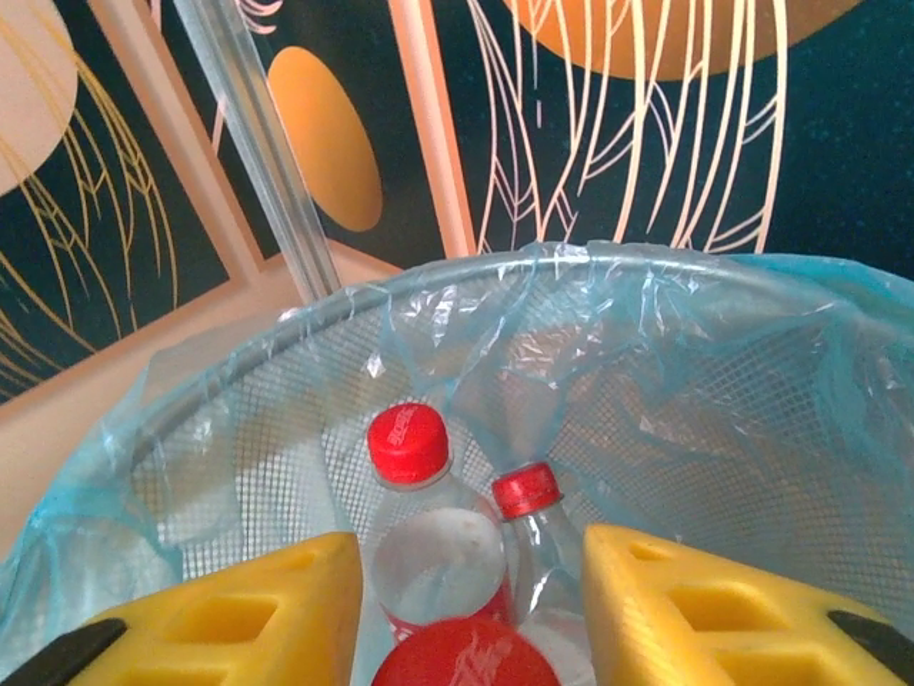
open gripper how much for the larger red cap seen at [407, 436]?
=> 2.9 centimetres
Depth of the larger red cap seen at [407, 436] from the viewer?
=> 20.8 centimetres
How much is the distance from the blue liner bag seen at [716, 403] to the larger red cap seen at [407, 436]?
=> 11.4 centimetres
